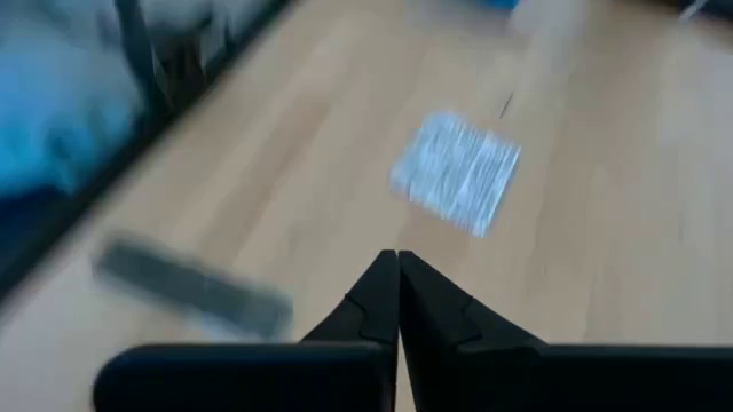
[request] How far must the end effector move forward until its tips are level with the slim grey stick seen at <196, 285> in cm?
[reply] 10.4 cm
[request] In the left-right direction, how far is the square silvery foil sachet seen at <455, 172> from the fingers in cm?
[reply] 6.1 cm right
[request] Left of the end effector or right of it, where's the slim grey stick seen at <196, 285>?
[reply] left
[request] up or down in the picture so the gripper points at the slim grey stick seen at <196, 285>
[reply] down
